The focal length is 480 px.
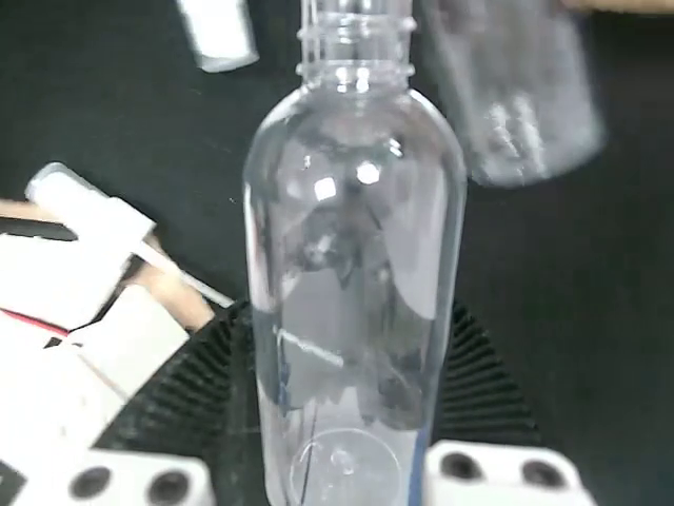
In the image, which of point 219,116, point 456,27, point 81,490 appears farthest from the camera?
point 219,116

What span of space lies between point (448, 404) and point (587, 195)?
0.12m

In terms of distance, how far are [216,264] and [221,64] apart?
0.08 m

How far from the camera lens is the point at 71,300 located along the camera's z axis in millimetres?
198

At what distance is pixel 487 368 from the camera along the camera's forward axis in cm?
10.1

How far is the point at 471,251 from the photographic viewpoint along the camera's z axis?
0.630 feet

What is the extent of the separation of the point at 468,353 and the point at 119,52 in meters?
0.15

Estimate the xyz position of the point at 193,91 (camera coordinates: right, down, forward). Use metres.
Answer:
(-0.048, -0.055, 0.168)

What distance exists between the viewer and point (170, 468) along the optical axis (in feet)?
0.26

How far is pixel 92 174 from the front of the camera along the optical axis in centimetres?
18.3

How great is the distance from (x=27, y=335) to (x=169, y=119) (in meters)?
0.12

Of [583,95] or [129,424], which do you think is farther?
[583,95]

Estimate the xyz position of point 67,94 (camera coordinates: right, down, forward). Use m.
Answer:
(-0.093, -0.054, 0.170)

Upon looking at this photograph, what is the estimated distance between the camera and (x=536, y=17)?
5.21 inches

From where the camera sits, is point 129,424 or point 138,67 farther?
point 138,67

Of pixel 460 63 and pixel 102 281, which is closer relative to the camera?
pixel 460 63

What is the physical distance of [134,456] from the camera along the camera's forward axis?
0.264ft

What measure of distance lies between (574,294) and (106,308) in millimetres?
194

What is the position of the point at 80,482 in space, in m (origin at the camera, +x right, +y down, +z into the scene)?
(-0.040, 0.037, 0.076)

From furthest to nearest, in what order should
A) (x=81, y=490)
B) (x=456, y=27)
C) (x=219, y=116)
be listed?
(x=219, y=116), (x=456, y=27), (x=81, y=490)

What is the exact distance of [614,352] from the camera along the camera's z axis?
0.698ft

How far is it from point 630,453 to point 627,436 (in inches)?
0.51

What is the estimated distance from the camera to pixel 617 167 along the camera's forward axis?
0.17 meters
